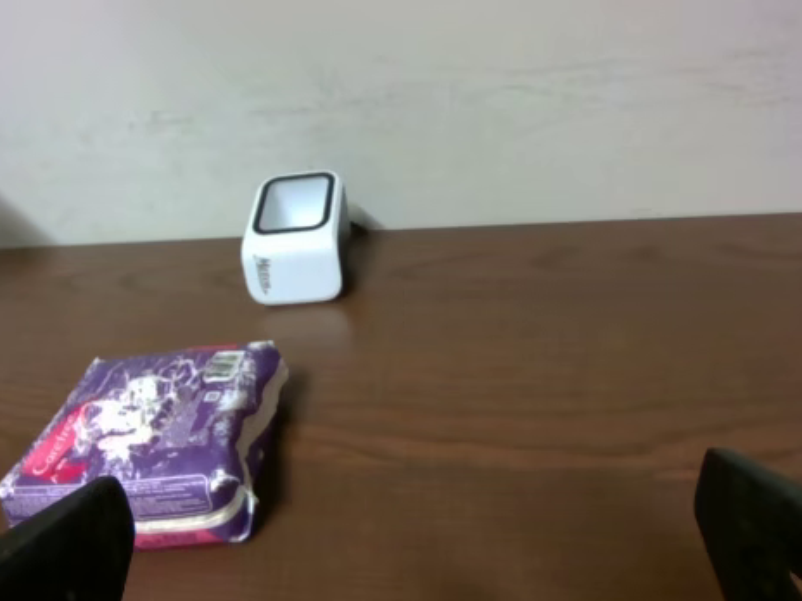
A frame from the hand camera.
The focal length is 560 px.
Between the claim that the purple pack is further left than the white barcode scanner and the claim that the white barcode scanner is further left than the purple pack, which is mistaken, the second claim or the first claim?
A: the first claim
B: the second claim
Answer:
B
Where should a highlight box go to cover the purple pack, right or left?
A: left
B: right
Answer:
A
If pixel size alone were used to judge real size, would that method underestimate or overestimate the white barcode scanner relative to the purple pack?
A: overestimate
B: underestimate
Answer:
B
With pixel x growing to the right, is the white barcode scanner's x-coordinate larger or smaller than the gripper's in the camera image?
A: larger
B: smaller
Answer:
B
